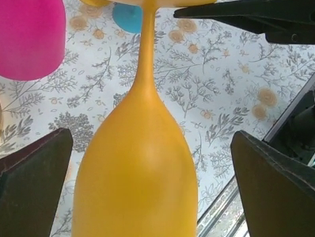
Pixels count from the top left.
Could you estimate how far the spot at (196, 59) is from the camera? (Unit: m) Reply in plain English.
From the viewpoint of this photo, the spot at (196, 59) is 0.554 meters away.

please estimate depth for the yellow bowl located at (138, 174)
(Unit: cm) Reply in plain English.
In camera coordinates, the yellow bowl located at (138, 174) has a depth of 16.3 centimeters.

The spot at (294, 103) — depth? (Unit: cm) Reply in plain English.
The spot at (294, 103) sits 58.4 centimeters from the camera.

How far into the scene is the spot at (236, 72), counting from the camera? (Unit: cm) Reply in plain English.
Relative to the camera, the spot at (236, 72) sits at a depth of 57.1 centimeters.

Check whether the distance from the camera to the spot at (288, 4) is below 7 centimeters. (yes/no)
No.

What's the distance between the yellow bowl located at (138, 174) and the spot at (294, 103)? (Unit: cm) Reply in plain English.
The yellow bowl located at (138, 174) and the spot at (294, 103) are 50.4 centimeters apart.

